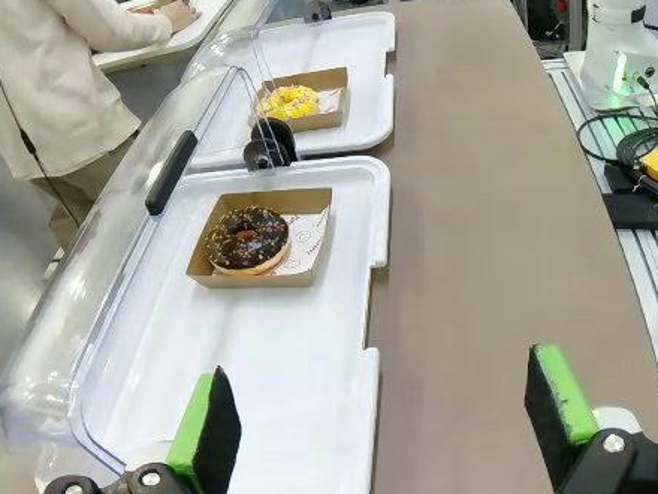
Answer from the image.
(1) Find the real distance, not the image one, between the yellow donut at pixel (289,102) and the chocolate donut at pixel (248,238). Report lengths in cm. Leave out the unit.
Solution: 29.1
(2) Estimate depth: the yellow donut at pixel (289,102). Report lengths in cm. Leave out the unit.
Solution: 78.4
(3) Let me check the distance from point (643,388) to point (456,9). Report lengths in cm. Leave out the unit.
Solution: 83.1
(4) So how far away from us is the chocolate donut at pixel (248,238) in this picture (cm)? Leave out the unit.
Solution: 57.9
